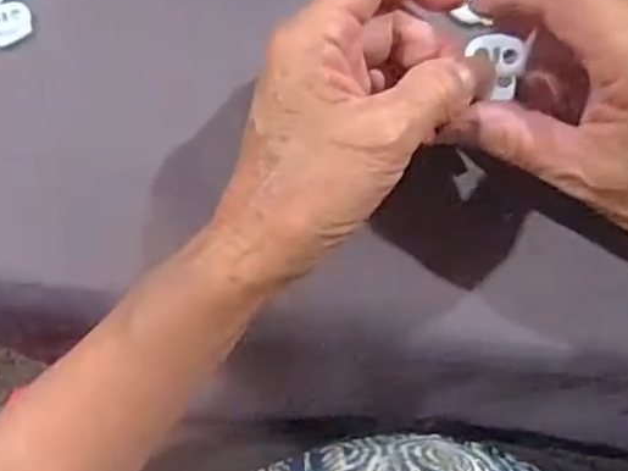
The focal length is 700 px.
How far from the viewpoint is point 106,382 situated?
0.25m

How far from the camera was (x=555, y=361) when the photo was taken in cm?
30.8

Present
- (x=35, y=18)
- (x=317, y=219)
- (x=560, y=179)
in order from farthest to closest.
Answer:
(x=35, y=18), (x=560, y=179), (x=317, y=219)

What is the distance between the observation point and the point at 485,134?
26.4cm

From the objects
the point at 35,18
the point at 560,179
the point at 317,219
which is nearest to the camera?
the point at 317,219

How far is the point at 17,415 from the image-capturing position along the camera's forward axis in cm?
25.4

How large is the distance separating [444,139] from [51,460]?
18.9 centimetres

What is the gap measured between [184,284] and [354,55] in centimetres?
10.5

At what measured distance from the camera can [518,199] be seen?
1.050 ft

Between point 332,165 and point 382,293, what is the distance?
9.7 cm

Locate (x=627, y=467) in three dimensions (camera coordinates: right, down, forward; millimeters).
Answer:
(167, 124, 385)

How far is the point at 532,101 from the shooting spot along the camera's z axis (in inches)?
11.33

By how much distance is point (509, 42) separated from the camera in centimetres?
26.5

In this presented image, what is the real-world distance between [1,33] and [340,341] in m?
0.21

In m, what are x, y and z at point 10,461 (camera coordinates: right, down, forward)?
(-0.111, 0.083, 0.251)

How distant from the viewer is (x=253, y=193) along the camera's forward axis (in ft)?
0.79

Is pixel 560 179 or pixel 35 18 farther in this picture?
pixel 35 18

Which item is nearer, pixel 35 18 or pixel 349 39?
pixel 349 39

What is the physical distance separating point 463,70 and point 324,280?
11.0cm

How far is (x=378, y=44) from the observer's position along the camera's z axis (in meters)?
0.28

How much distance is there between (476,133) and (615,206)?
0.06 meters

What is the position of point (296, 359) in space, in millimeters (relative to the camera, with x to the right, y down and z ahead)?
(-9, 59, 337)
